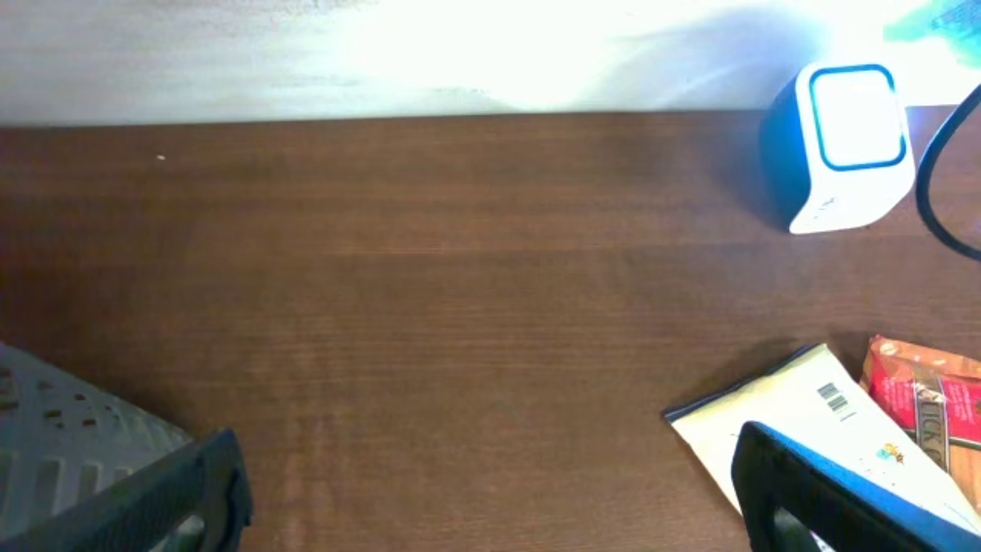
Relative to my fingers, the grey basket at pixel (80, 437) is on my left.
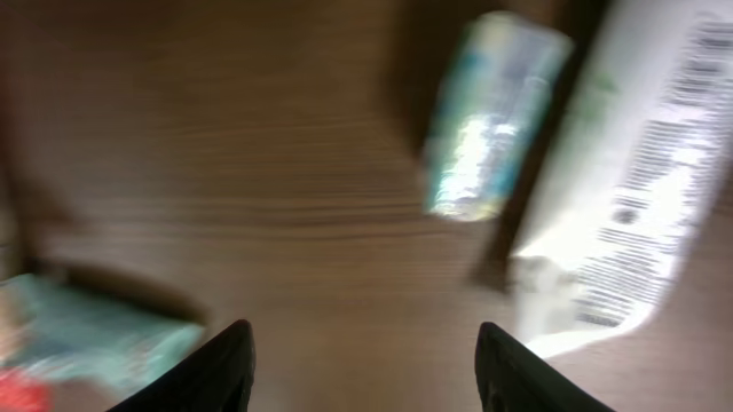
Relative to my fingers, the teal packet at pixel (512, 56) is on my right.
